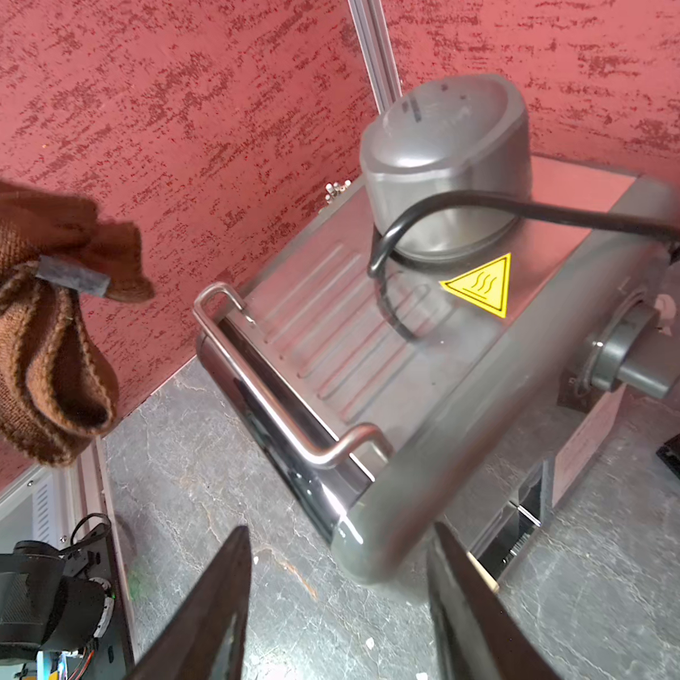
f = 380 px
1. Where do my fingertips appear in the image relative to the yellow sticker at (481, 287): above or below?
below
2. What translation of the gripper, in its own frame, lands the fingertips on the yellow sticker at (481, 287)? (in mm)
63 mm to the right; 31 mm up; 93 mm forward
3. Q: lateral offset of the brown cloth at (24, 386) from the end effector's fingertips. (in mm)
119 mm to the left
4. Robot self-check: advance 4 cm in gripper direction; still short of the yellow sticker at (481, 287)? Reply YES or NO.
YES
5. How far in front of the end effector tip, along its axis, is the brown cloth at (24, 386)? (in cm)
5.8 cm
